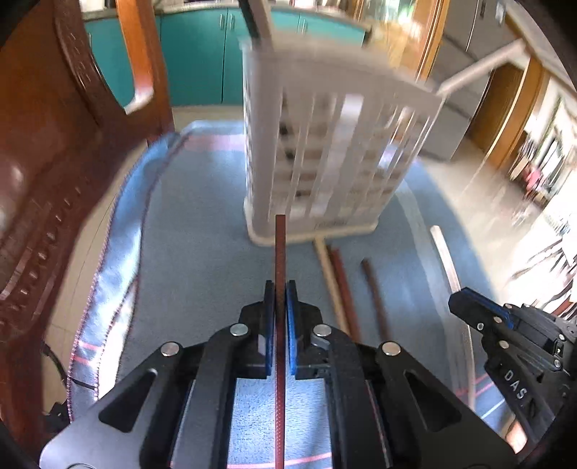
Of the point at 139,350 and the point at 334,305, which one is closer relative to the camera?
the point at 139,350

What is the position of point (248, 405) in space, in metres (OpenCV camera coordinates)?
(-0.021, 0.116, 0.118)

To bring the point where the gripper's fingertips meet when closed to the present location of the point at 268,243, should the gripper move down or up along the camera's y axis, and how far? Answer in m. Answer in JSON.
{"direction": "up", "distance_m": 0.026}

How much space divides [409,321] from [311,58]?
0.698 feet

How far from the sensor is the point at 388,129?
13.1 cm

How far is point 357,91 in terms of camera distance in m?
0.103

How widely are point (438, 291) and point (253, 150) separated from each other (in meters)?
0.223

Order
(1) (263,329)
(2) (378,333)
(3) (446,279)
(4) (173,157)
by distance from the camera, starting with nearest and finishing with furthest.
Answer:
(1) (263,329)
(2) (378,333)
(3) (446,279)
(4) (173,157)

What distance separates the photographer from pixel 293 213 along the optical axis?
185 mm

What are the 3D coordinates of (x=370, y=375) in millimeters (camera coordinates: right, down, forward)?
(32, 49, 62)

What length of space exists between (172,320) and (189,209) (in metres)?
0.110

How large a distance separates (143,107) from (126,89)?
941mm

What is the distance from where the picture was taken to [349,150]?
14.3 cm

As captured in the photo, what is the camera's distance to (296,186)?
6.34 inches

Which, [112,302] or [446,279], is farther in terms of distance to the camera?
[446,279]

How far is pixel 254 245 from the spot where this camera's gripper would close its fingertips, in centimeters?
7.6

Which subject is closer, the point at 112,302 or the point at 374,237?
the point at 112,302

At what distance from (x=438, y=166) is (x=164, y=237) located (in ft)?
6.179

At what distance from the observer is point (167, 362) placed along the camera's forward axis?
5.8cm

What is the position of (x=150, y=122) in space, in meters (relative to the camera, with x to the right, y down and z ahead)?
(-0.136, -0.119, 0.186)

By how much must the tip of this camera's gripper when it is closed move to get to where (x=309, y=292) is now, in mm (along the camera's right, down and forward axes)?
(25, 13, 48)

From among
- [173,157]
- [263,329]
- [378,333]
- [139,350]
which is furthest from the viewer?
[173,157]

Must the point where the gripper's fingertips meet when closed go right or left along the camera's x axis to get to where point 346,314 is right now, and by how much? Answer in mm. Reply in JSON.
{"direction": "right", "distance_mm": 54}

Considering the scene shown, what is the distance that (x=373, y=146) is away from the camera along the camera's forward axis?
14.4 centimetres

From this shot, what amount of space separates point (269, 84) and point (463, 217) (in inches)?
59.15

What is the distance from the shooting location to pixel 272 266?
0.190 meters

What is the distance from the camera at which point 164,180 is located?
8.67 inches
